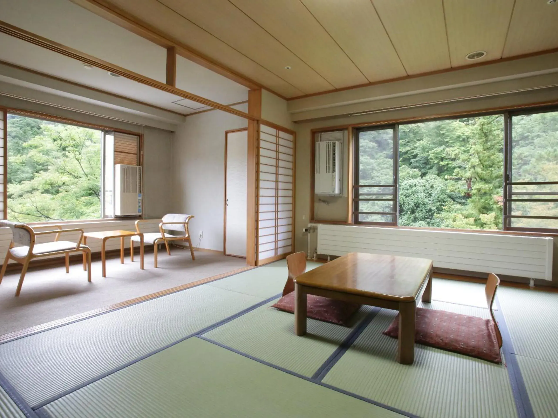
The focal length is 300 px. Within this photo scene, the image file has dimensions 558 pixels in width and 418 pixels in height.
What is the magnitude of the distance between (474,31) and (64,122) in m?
5.81

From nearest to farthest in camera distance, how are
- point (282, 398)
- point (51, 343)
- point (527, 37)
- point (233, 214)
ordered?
point (282, 398) → point (51, 343) → point (527, 37) → point (233, 214)

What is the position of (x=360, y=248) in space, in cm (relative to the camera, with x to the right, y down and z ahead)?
(128, 63, 473)

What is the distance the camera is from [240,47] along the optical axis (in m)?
3.35

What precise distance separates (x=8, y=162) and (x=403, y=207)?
8.59 m

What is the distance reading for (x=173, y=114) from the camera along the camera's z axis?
612cm

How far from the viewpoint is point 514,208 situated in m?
3.97

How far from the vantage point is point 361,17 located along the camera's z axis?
2781 millimetres

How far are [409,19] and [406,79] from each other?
1500 millimetres

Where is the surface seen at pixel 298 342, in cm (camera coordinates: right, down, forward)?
(14, 98, 219)

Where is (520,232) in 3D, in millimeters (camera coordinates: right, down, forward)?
(3093, 301, 3879)

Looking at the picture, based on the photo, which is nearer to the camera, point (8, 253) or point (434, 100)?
point (8, 253)

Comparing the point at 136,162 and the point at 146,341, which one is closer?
the point at 146,341

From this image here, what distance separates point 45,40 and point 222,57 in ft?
6.04

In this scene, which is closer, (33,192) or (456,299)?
(456,299)

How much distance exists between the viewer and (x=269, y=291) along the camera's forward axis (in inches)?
135

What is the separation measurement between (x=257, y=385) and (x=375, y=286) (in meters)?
1.05

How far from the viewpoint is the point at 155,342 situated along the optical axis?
85.6 inches

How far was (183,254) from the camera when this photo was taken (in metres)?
5.72

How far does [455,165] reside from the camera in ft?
22.6

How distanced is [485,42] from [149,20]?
3.45m

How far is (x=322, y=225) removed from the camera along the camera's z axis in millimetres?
5046

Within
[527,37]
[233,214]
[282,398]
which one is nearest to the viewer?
[282,398]
